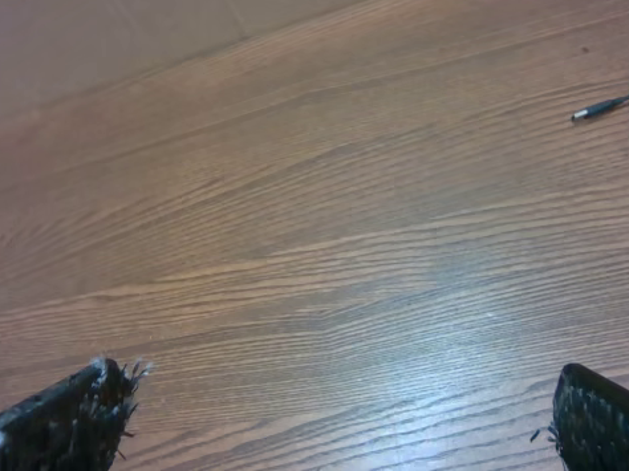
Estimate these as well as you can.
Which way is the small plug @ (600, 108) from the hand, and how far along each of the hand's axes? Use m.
Right 0.249 metres; up 0.005 metres; forward 0.369 metres.
